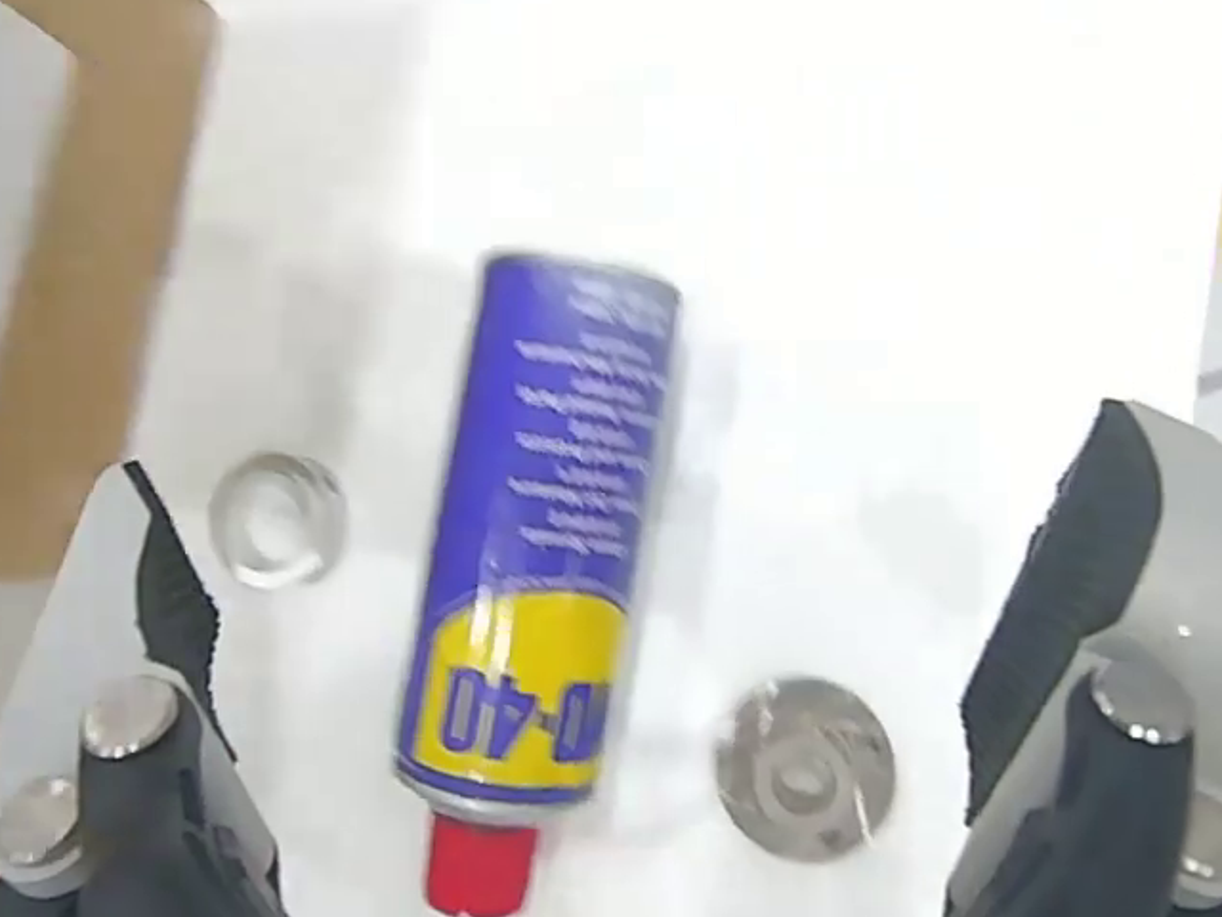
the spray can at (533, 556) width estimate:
5.8 centimetres
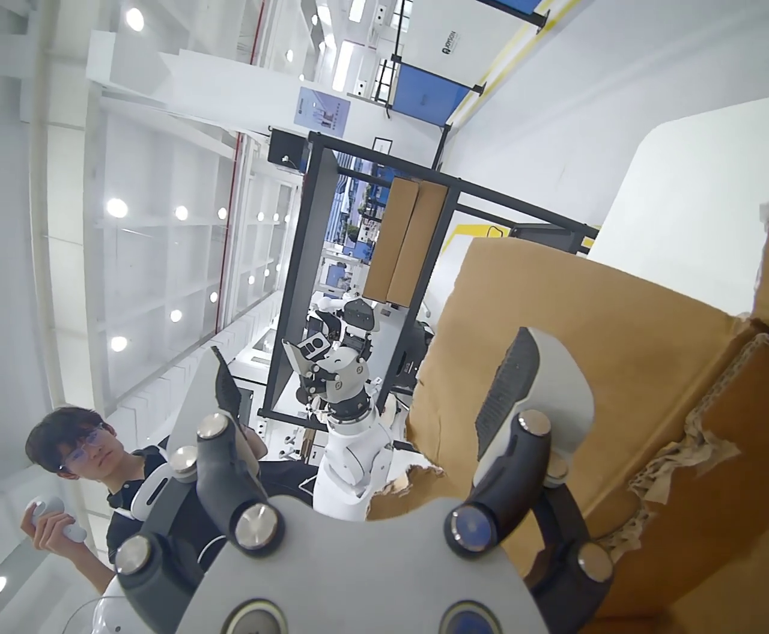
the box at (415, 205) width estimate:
11.7 centimetres
